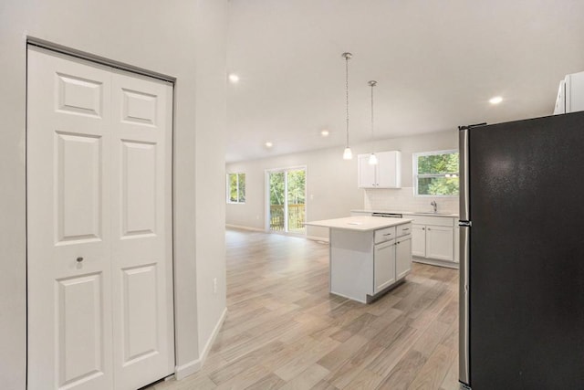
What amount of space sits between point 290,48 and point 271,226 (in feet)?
22.0

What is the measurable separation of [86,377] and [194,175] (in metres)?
1.32

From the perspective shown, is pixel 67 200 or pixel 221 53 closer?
pixel 67 200

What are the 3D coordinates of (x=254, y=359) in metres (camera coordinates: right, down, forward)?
(-0.29, 1.27, 2.05)

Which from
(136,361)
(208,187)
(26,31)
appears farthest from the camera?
(208,187)

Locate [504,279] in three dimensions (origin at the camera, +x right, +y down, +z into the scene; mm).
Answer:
(1148, 454, 1440)

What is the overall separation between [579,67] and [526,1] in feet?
5.01

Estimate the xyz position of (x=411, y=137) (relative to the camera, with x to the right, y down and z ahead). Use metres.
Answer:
(2.59, -1.25, 5.78)

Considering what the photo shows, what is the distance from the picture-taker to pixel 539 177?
1.34 m

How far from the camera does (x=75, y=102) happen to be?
146cm

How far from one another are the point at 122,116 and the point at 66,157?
0.38 metres

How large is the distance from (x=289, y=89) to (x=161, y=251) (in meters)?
2.89

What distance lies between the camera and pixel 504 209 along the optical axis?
144 cm

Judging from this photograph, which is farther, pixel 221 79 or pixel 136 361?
pixel 221 79

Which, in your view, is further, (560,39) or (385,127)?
(385,127)

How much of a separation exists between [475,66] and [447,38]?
0.76 m

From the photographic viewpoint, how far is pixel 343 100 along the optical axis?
164 inches

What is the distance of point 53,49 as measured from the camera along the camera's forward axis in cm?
140

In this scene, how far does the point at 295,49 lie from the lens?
276cm

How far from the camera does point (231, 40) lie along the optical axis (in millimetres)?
2652

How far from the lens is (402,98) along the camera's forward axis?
3.97 meters

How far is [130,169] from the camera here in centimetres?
164

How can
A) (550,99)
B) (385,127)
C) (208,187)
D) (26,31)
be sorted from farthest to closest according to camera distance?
(385,127), (550,99), (208,187), (26,31)
